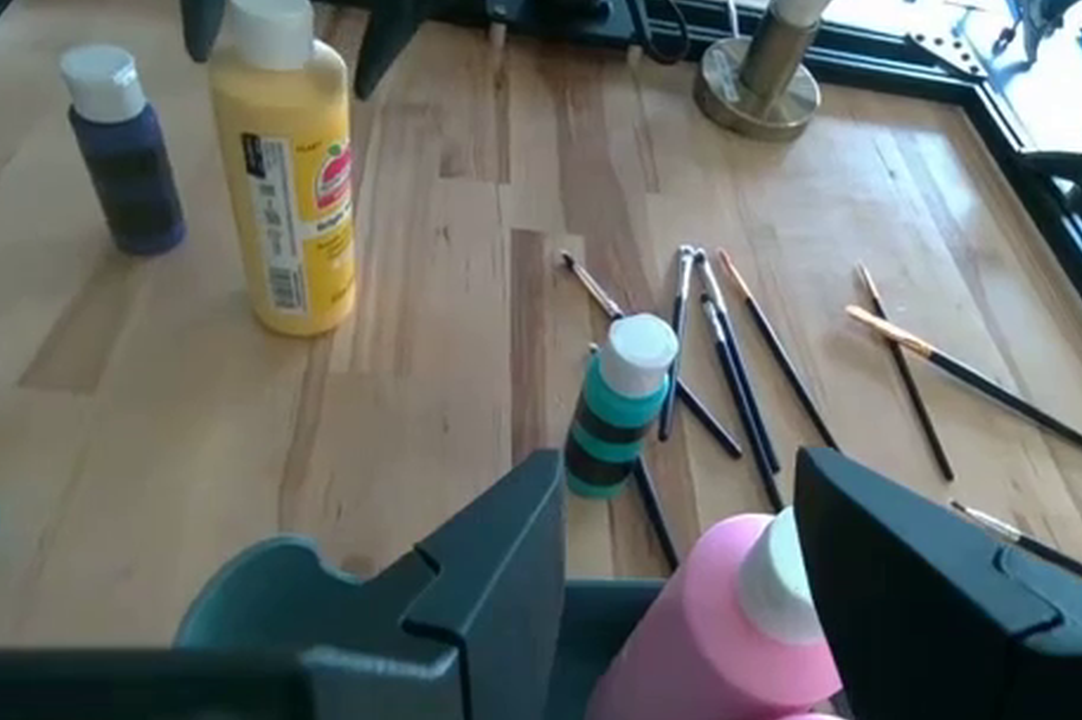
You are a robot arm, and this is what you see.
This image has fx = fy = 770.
Q: Before the grasp: does the teal-banded jar at pixel (x=623, y=389) fit within a 2 cm grip aperture?
A: no
